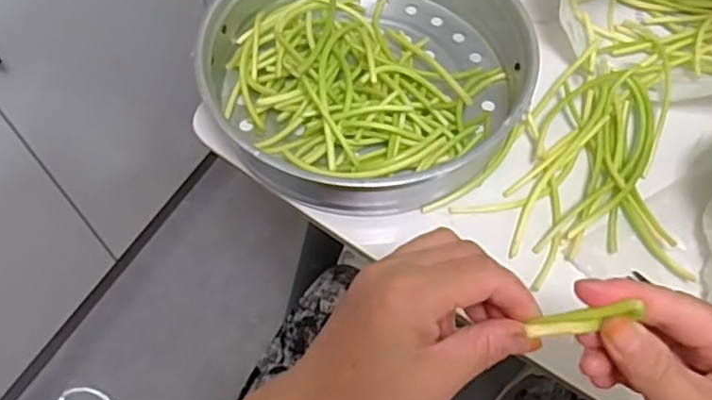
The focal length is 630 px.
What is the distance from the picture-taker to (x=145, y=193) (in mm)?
1162

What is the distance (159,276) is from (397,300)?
1087 millimetres

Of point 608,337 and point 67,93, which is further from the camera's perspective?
point 67,93

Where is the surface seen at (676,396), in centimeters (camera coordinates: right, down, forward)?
(13.1, 8.0, 26.0)

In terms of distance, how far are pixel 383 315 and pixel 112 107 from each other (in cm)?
84.4

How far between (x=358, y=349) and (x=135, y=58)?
83.7cm

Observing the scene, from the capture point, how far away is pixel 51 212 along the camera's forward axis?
0.996 m

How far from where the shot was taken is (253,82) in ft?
1.716

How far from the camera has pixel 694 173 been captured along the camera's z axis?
19.43 inches

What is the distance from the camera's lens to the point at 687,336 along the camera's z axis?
26.7 cm

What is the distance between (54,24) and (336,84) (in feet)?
1.625

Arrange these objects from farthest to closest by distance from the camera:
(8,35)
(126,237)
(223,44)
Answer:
(126,237) → (8,35) → (223,44)

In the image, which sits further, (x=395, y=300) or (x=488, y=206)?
(x=488, y=206)

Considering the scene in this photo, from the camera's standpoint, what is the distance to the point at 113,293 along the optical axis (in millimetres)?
1249

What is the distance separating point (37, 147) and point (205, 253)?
0.455 meters

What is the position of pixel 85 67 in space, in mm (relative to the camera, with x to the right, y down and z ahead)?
(-385, -190, 902)

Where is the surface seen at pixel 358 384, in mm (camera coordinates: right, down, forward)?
(1, 76, 268)

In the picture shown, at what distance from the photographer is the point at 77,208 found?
103.8cm

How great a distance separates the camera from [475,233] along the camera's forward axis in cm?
47.3

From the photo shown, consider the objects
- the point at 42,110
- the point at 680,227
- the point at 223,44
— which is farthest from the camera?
the point at 42,110

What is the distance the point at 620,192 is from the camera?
470 mm

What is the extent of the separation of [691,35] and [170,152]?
88.9cm

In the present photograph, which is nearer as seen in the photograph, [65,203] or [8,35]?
[8,35]
